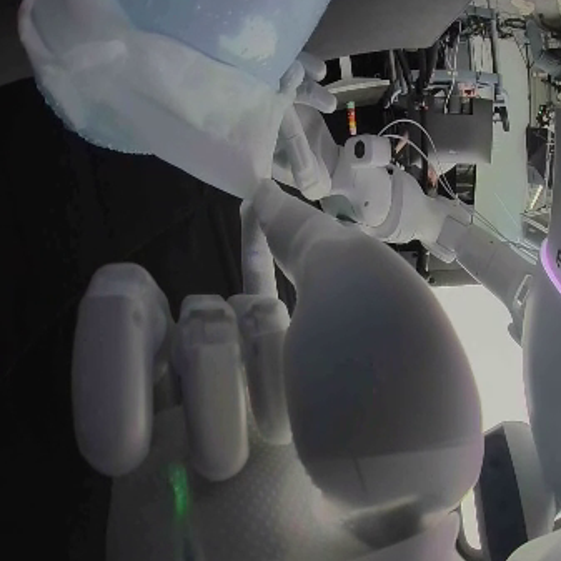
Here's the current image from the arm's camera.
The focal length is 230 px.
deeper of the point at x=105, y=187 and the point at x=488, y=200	point at x=488, y=200
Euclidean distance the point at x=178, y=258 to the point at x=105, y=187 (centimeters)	34.5
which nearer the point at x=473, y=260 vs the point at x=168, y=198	point at x=473, y=260
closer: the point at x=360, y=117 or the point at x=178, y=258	point at x=178, y=258
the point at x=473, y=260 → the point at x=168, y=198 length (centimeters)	90.1
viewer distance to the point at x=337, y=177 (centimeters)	25.8
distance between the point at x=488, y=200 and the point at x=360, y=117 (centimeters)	187.1
